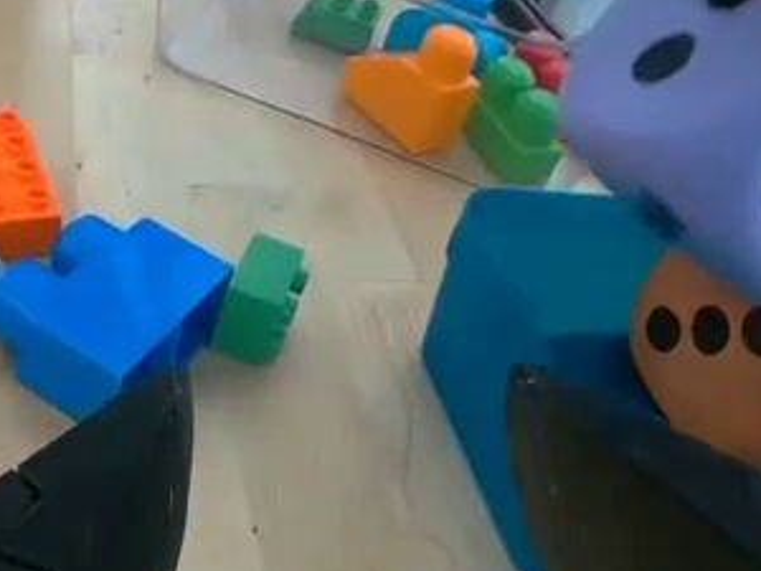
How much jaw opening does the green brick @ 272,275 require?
I'd put it at 0.9 inches.
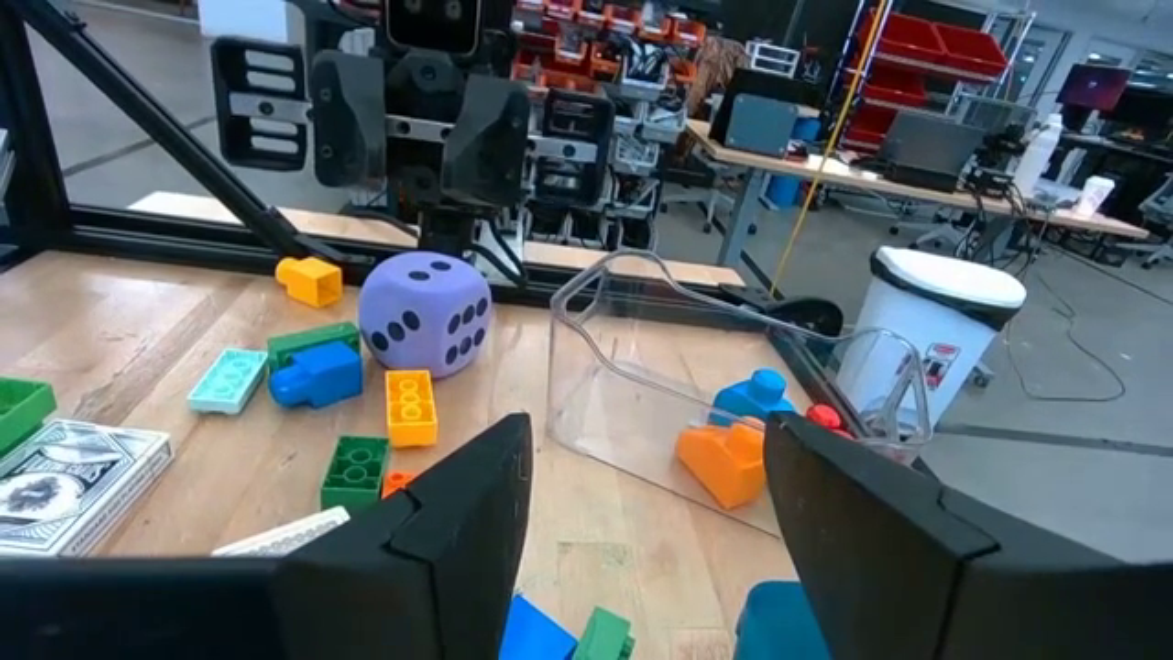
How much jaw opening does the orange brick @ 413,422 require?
I'd put it at 1.3 inches.
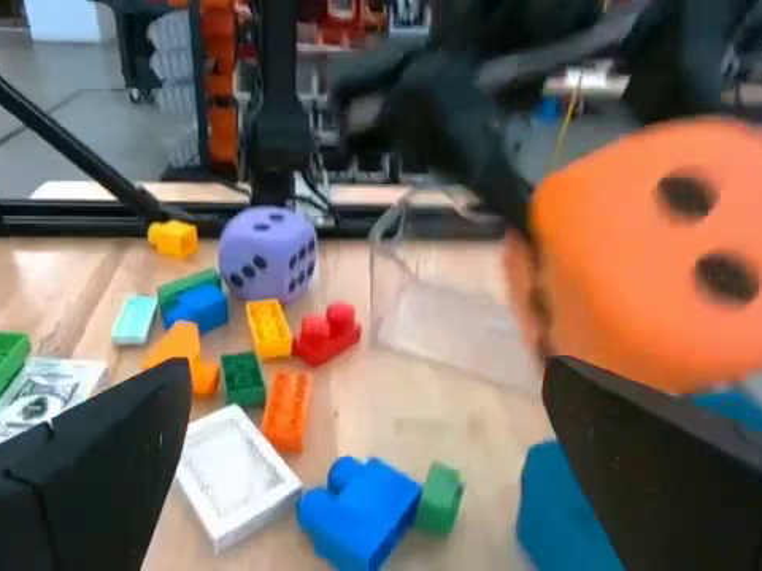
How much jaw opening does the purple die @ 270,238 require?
I'd put it at 4.0 inches.
